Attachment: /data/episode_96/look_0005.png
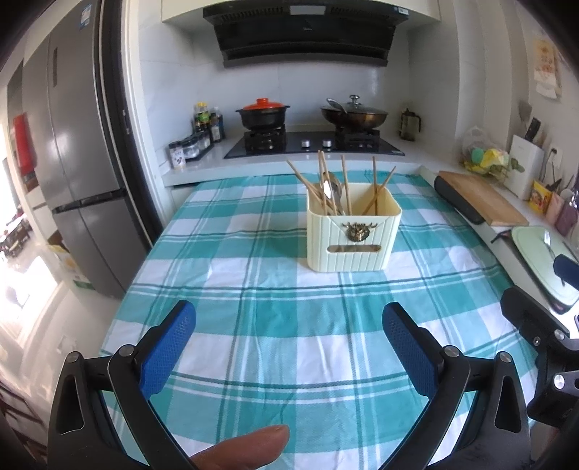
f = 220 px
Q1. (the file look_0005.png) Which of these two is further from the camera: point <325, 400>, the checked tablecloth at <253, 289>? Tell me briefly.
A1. My answer is the checked tablecloth at <253, 289>.

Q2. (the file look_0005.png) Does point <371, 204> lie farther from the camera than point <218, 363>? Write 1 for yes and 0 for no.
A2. 1

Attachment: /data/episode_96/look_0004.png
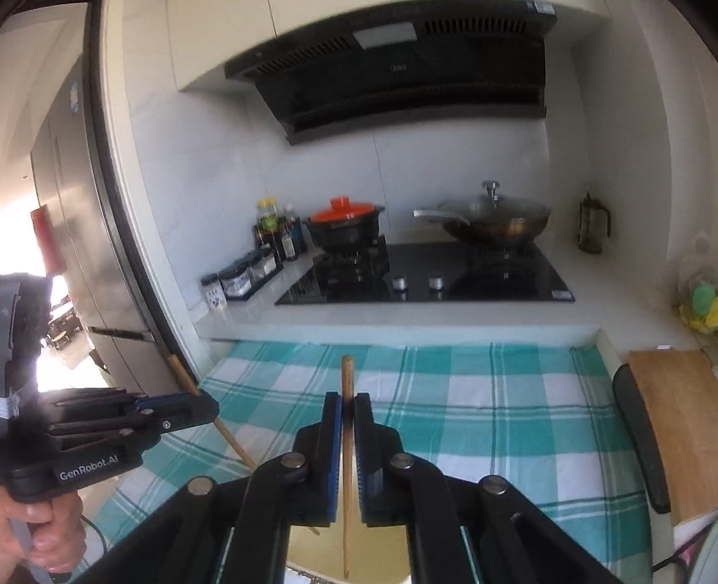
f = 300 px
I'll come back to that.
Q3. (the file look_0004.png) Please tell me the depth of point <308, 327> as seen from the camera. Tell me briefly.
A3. Roughly 66.4 cm.

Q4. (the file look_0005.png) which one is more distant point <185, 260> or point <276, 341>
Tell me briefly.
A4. Point <185, 260>.

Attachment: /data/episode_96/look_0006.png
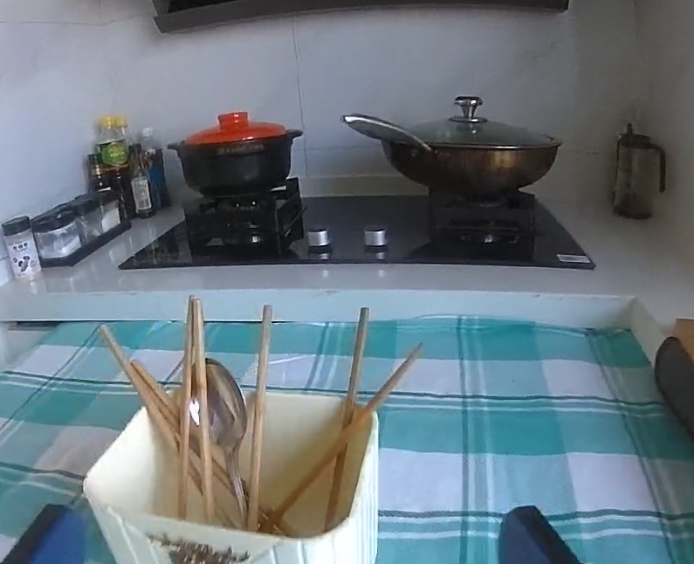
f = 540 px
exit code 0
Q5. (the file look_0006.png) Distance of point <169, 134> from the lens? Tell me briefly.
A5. 122.9 cm.

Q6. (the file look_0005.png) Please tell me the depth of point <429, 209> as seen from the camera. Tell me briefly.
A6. Estimated at 56.6 cm.

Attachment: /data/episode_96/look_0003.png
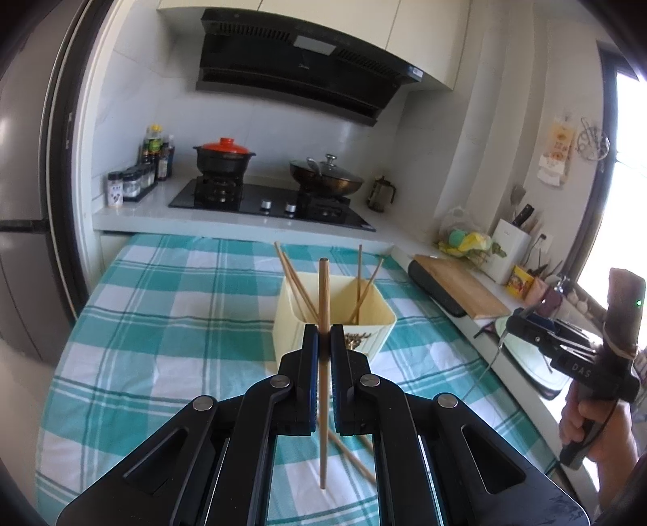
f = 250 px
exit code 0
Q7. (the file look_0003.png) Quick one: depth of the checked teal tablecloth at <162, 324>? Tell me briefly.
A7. I'd estimate 36.9 cm.

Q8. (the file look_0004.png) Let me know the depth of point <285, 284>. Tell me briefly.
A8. Roughly 90.8 cm from the viewpoint.

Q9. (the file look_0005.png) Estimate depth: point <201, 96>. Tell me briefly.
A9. Estimated at 103.7 cm.

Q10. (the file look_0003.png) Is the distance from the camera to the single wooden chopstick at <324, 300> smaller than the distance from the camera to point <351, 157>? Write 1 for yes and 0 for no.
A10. 1

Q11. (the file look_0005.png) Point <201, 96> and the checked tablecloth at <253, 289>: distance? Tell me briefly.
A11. roughly 121.0 cm

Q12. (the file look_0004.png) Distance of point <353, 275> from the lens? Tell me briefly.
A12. Maybe 84.4 cm.

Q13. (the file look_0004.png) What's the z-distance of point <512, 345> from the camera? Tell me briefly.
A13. Looks like 53.3 cm.

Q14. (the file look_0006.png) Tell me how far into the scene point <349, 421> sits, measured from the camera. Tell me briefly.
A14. That's 33.6 cm.

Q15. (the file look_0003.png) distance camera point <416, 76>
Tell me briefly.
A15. Maybe 74.7 cm.

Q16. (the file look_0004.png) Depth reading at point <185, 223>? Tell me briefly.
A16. About 76.3 cm from the camera.

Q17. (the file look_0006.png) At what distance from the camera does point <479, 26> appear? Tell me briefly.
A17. I'd say 106.3 cm.

